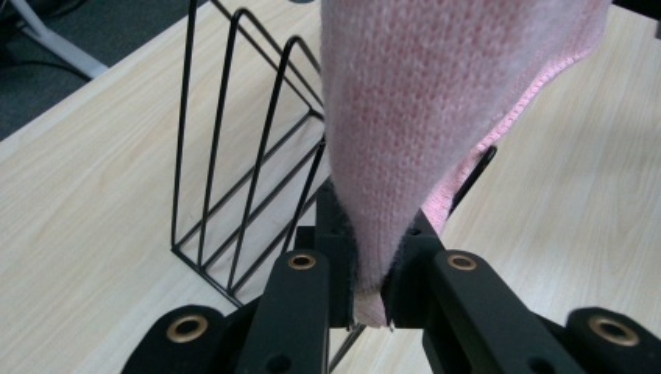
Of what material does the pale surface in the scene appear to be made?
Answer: Wood or wood-effect laminate
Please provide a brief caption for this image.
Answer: Gripper holding pink knitted fabric
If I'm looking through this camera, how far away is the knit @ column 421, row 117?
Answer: 6.0 centimetres
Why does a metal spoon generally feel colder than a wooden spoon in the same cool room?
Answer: Metal conducts heat away from the hand more rapidly than wood does.
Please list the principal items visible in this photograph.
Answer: Pink knitted fabric, black wire rack, gripper, tabletop
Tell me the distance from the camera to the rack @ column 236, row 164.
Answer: 32.5 centimetres
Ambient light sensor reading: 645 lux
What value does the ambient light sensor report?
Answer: The ambient light sensor reports 645 lux.
